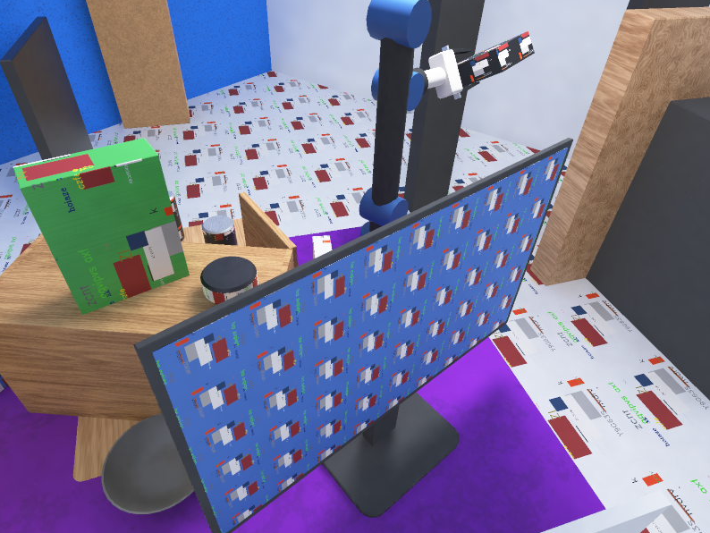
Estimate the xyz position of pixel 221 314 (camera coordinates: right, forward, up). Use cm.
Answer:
(-10.8, 37.6, -3.9)

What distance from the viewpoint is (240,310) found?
0.388 meters

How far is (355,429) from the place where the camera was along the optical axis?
67.8 cm

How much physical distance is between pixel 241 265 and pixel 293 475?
317 mm

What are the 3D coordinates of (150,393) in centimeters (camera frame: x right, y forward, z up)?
(-33.3, 75.9, -20.6)

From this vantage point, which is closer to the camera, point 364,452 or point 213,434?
point 213,434

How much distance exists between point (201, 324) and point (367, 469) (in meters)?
0.502

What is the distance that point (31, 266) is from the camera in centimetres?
76.4

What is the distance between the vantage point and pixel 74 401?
78.9 cm

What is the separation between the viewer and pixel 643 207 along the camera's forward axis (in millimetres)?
1843

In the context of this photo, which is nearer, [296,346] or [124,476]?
[296,346]

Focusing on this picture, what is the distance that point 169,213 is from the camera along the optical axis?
0.677 metres

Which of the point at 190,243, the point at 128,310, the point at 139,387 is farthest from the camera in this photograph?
the point at 190,243

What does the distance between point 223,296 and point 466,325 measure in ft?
1.266

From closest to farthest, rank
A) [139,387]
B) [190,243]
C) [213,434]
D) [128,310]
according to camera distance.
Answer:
[213,434]
[128,310]
[139,387]
[190,243]

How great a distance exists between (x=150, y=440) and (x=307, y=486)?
0.902ft

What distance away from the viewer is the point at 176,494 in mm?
718

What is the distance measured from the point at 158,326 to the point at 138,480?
0.265m

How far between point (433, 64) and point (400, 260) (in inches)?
33.21

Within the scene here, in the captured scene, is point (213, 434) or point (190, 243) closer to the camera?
point (213, 434)

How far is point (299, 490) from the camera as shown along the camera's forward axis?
28.99 inches

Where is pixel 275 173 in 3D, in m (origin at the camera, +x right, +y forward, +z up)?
(-0.488, 2.872, 0.573)

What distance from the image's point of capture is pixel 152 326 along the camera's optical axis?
673mm
